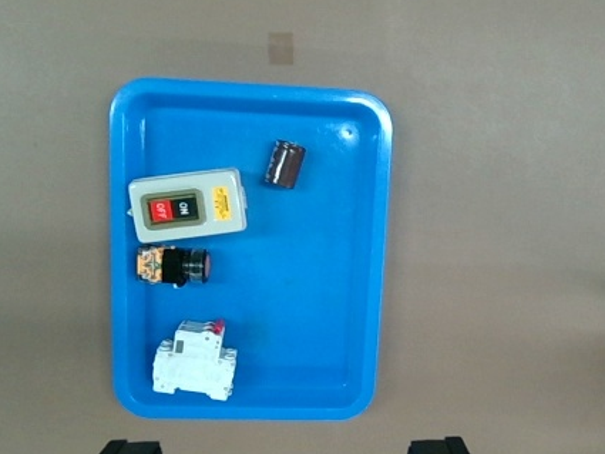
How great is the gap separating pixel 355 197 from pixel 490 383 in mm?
259

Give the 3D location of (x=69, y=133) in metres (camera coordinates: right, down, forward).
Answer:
(-0.224, -0.090, 0.542)

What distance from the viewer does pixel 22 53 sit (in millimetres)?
531

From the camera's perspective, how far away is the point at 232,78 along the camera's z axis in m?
0.543

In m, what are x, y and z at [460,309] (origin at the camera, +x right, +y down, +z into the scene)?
(0.170, 0.089, 0.585)

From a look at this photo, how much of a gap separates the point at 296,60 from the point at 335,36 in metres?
0.044

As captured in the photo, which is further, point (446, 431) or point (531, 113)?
point (446, 431)

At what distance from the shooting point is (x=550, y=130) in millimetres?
565

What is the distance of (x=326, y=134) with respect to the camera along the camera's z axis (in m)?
0.554

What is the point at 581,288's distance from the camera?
1.932 ft

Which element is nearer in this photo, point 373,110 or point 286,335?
point 373,110

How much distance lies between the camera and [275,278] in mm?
570

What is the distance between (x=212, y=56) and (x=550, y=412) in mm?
528

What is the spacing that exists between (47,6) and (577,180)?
0.548m

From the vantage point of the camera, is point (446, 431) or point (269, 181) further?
point (446, 431)

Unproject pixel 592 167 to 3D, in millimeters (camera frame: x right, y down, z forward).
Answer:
(306, -63, 573)

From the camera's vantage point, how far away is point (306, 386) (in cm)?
58.4

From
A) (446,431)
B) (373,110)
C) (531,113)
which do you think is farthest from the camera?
(446,431)

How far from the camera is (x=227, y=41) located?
539 mm

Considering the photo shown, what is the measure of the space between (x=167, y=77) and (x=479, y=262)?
36.6cm

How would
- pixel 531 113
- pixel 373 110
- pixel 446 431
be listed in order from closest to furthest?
pixel 373 110 → pixel 531 113 → pixel 446 431

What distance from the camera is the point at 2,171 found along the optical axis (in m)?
0.543

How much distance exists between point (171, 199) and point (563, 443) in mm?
513
